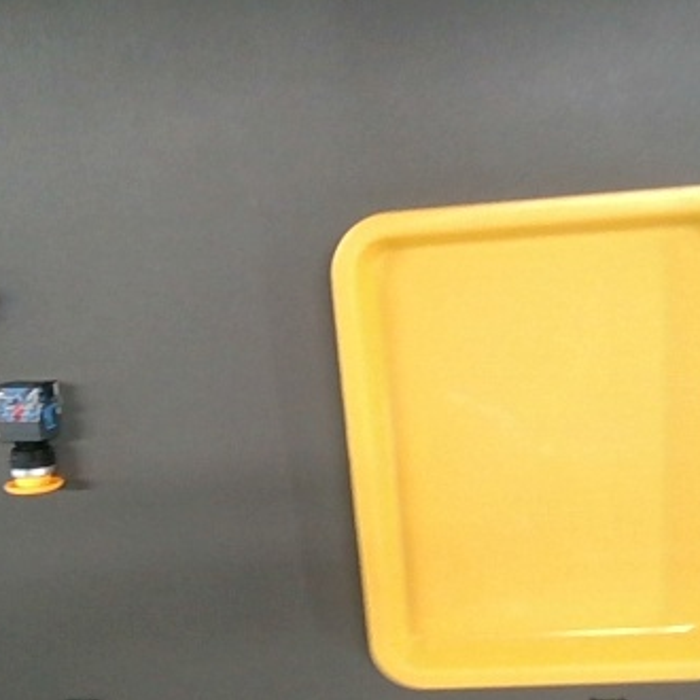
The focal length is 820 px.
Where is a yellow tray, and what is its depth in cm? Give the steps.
Pixel: (552, 357)
Endpoints: (545, 200), (566, 683)
Size in the image = √((566 − 545)² + (683 − 200)²) = 483 px
True size ≈ 33.3 cm
Depth = focal length × true size ÷ size in the image = 820 × 33.3 ÷ 483 = 56.5 cm
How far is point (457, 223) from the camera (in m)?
0.510
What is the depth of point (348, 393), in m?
0.541
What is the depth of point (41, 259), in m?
0.569
